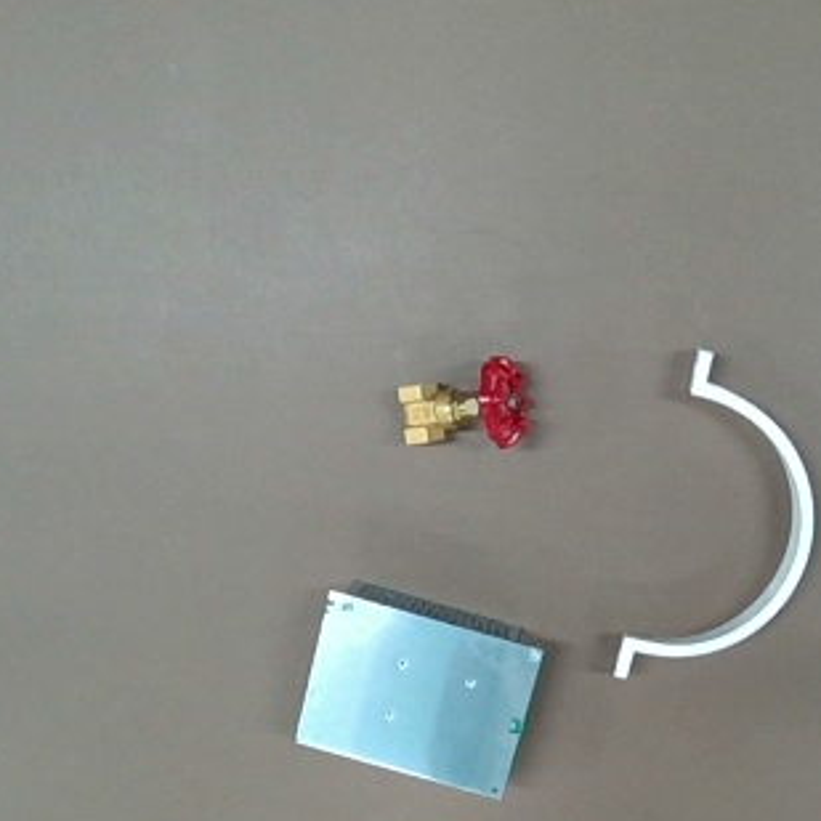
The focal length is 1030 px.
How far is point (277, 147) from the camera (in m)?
0.593
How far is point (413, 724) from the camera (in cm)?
61.2
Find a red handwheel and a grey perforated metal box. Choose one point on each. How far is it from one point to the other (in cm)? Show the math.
Red handwheel: at (506, 399), depth ≈ 57.2 cm
Grey perforated metal box: at (423, 684), depth ≈ 60.8 cm
Gap across the image ≈ 17.0 cm
Depth gap = 60.8 - 57.2 = 3.6 cm
Straight-line distance = sqrt(gap across the image^2 + depth gap^2) = sqrt(17.0^2 + 3.6^2) = 17.4 cm
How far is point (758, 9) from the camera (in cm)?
56.4
